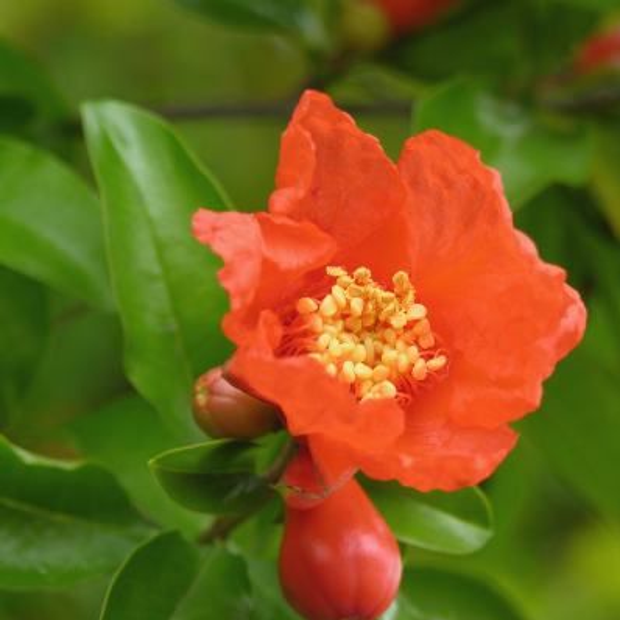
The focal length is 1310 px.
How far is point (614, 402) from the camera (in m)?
0.270
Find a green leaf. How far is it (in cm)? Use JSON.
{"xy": [158, 257], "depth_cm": 20.8}
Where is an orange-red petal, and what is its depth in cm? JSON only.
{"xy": [483, 284], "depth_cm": 18.8}
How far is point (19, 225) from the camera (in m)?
0.222
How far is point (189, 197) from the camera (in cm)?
21.2
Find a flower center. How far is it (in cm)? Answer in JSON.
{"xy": [366, 335], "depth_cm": 19.4}
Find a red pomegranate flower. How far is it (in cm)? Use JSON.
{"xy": [390, 304], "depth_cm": 19.1}
